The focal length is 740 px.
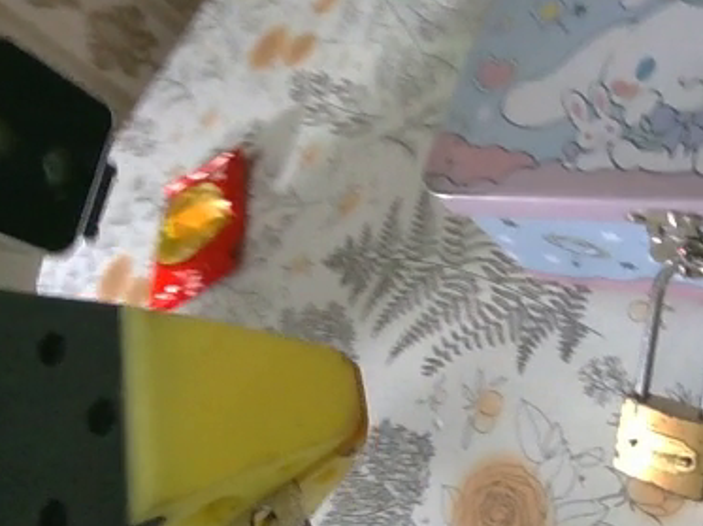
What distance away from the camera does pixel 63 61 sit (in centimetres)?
68.0

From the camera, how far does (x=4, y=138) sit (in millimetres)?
163

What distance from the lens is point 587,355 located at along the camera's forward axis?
27.5cm

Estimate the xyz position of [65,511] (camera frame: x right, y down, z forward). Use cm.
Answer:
(-4.6, 4.0, 11.6)

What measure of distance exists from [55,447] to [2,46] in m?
0.092

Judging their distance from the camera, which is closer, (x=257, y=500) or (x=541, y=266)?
(x=257, y=500)

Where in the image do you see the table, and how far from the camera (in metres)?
[496,330], 0.305 metres

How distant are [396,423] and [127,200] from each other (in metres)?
0.351

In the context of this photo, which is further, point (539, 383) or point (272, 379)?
point (539, 383)

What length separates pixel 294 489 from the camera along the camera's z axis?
12.5cm

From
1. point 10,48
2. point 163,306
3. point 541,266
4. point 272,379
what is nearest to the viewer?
point 272,379

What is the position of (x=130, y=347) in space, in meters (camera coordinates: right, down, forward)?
(-0.035, 0.014, 0.117)

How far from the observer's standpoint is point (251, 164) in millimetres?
486

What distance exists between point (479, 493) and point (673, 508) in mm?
72

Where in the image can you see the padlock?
[666,447]

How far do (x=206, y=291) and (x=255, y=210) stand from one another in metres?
0.059

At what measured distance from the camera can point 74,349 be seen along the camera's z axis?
0.401 feet

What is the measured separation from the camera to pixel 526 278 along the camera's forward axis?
12.11 inches

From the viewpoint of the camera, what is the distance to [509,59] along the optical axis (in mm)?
262
